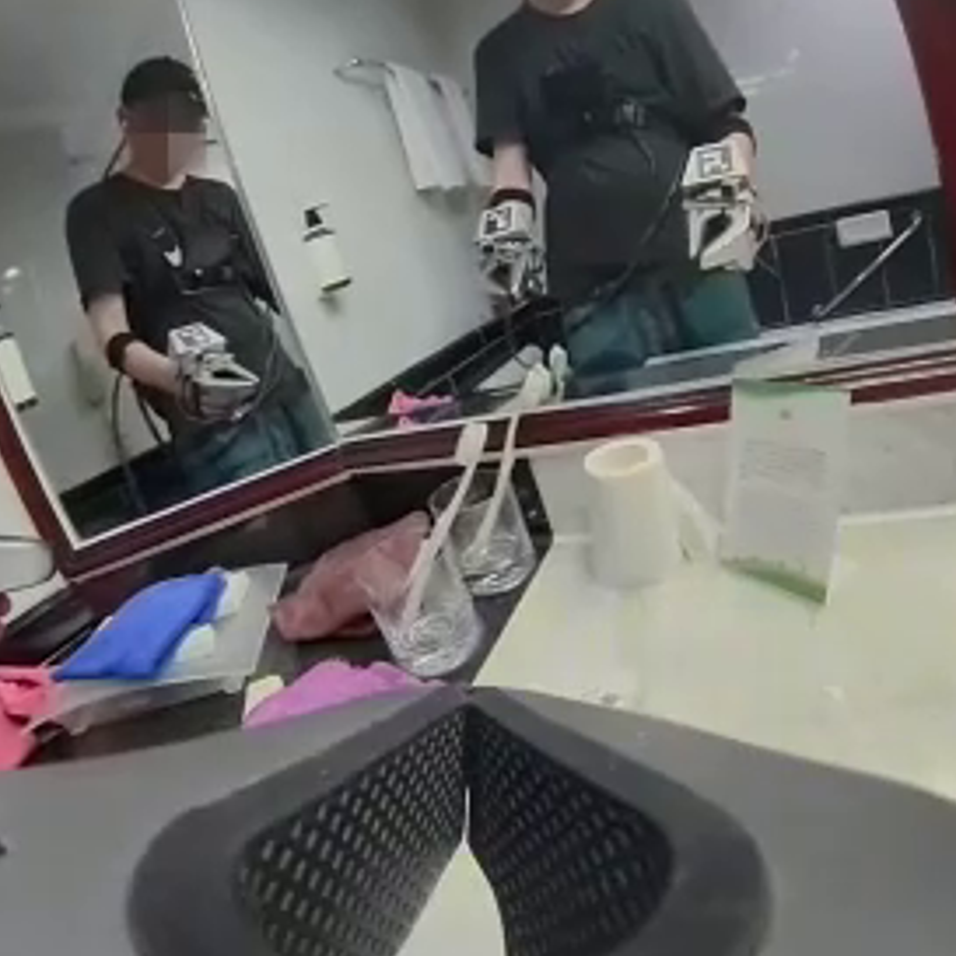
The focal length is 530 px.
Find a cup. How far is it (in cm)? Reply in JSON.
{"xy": [442, 632], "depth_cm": 38.4}
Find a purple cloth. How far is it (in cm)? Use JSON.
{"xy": [334, 684], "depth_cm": 36.3}
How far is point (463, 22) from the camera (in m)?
1.61
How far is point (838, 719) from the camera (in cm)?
23.2
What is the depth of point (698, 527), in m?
0.40
